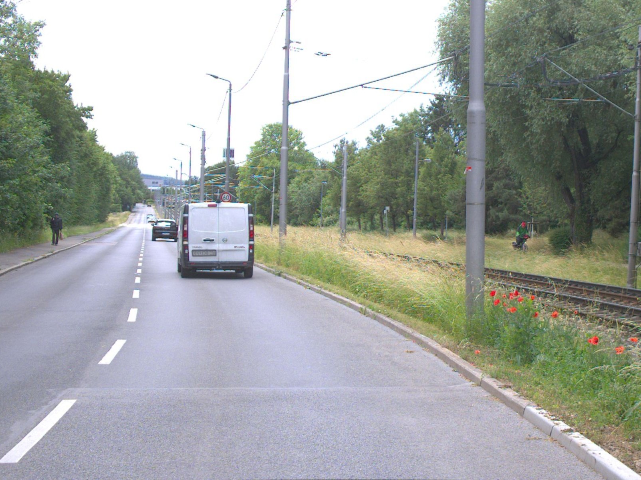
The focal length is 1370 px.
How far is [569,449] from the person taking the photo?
29.8 ft

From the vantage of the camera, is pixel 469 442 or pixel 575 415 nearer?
pixel 469 442

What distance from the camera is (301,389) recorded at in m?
12.6

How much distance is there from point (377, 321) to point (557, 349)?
23.1ft

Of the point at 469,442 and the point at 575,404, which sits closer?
the point at 469,442

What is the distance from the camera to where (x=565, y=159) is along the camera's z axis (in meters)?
70.1

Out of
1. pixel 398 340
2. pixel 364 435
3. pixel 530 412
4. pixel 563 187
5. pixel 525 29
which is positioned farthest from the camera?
pixel 563 187

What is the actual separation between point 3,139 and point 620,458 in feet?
157

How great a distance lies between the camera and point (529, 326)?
1361 centimetres

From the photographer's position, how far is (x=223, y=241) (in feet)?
112

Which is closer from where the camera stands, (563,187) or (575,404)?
(575,404)

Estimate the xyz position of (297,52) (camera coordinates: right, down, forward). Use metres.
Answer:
(-0.70, -5.82, 42.76)

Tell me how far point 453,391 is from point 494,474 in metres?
3.97

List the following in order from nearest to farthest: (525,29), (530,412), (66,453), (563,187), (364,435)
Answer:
(66,453), (364,435), (530,412), (525,29), (563,187)

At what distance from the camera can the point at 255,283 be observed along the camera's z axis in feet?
103

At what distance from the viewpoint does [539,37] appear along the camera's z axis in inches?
2698

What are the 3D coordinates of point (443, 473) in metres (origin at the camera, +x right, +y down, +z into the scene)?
(0.74, 1.41, 8.30)

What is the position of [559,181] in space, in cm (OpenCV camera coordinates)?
(1361, -331, 7793)

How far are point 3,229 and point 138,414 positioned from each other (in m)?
42.9

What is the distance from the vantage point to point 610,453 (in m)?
8.57

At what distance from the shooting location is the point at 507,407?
441 inches

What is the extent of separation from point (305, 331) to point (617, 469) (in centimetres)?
1100

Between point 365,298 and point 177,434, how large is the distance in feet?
47.8
